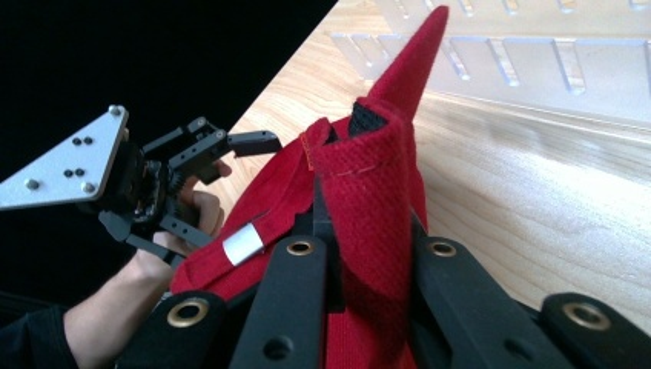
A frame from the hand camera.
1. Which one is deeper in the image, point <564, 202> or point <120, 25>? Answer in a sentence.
Point <120, 25> is more distant.
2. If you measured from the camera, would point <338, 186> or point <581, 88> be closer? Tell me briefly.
Point <338, 186>, by the look of it.
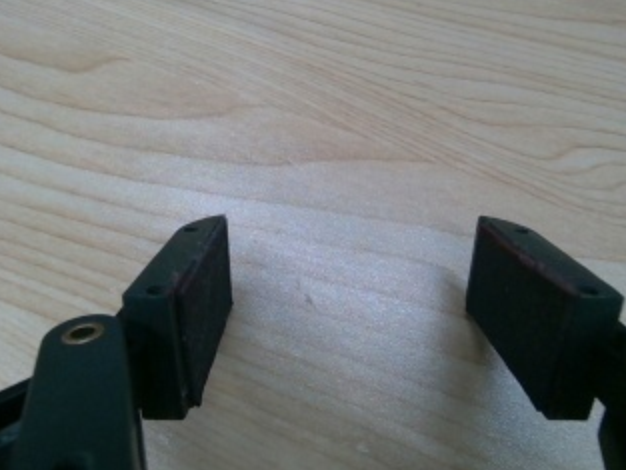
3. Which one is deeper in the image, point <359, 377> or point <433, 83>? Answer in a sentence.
Point <433, 83> is more distant.
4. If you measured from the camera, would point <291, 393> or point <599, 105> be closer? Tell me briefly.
Point <291, 393>, by the look of it.
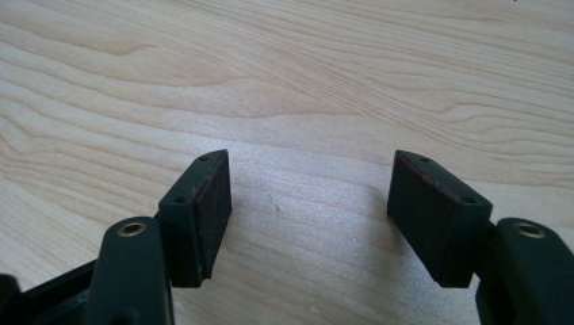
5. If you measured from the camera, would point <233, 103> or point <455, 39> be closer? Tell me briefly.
Point <233, 103>, by the look of it.
